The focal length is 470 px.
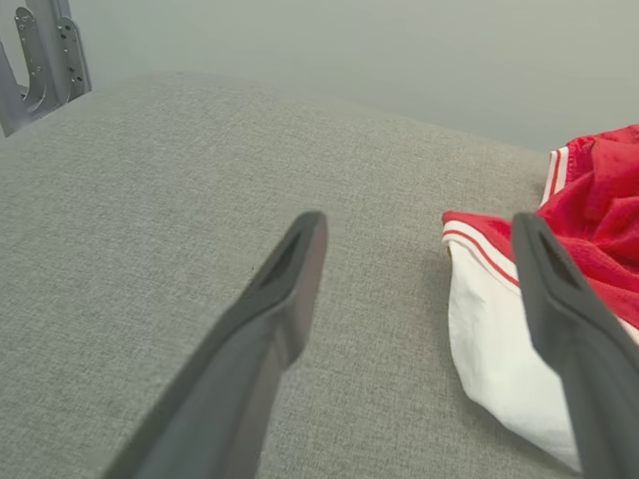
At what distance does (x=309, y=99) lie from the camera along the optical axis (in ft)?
1.419

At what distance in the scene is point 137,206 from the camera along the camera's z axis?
0.301 m

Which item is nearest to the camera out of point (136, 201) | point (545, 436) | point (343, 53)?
point (545, 436)

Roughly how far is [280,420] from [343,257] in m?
0.100

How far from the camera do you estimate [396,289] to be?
0.262 m

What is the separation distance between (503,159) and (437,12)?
11.78 inches

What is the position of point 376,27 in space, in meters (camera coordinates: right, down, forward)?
(0.076, -0.292, 0.608)

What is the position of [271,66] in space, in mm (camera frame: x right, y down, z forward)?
(-72, -260, 693)

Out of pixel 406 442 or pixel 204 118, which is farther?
pixel 204 118

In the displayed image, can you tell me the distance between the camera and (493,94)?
62.2 cm

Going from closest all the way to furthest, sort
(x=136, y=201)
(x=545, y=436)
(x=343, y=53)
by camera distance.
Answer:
(x=545, y=436) < (x=136, y=201) < (x=343, y=53)

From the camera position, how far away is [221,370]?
0.075 metres

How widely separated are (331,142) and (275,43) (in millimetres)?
367

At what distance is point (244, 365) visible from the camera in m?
0.077

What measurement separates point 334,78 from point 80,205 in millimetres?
468

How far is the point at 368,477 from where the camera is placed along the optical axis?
0.195 meters

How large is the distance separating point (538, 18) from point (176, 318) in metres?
0.557

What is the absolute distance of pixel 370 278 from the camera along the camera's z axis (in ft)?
0.873

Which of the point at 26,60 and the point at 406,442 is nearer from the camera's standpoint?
the point at 406,442

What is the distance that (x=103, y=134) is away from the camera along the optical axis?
1.176 feet

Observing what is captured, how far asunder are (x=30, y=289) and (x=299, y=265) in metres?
0.212

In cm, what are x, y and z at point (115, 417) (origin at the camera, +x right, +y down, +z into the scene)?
(-8.3, 7.3, 21.1)

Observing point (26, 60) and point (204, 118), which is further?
point (26, 60)
